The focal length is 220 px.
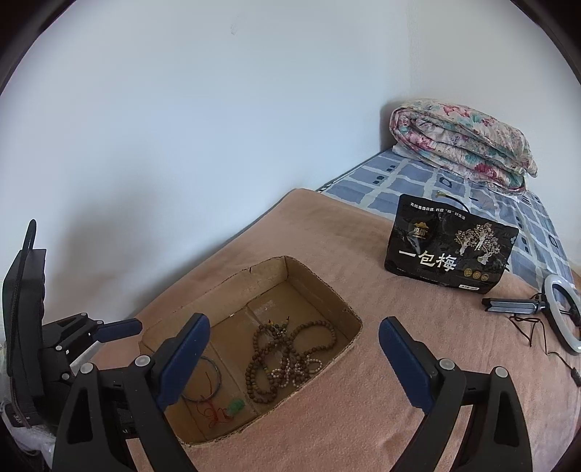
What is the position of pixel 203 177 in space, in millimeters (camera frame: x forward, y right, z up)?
(377, -165, 138)

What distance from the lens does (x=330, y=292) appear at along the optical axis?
0.287m

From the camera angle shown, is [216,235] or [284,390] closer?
[284,390]

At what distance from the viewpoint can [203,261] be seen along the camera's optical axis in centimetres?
45.4

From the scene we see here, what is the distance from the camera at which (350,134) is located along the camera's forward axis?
0.698 m

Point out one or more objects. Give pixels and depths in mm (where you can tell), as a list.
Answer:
- black snack bag (450, 250): 307 mm
- ring light (559, 316)
- folded floral quilt (461, 145): 671 mm

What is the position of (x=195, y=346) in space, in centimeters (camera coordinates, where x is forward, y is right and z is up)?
(9.2, -4.6, -4.5)

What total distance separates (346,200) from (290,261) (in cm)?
34.4

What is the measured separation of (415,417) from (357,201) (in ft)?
1.744

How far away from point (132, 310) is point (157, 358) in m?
0.389

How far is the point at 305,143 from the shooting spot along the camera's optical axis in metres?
0.552

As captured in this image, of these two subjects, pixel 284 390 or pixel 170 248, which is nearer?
pixel 284 390

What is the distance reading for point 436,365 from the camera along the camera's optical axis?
2.60 inches

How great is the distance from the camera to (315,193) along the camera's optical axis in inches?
22.31

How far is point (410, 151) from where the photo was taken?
846 mm

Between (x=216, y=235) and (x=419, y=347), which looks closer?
(x=419, y=347)

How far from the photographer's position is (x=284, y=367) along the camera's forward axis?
26.0 cm

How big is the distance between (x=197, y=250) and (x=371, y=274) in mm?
345
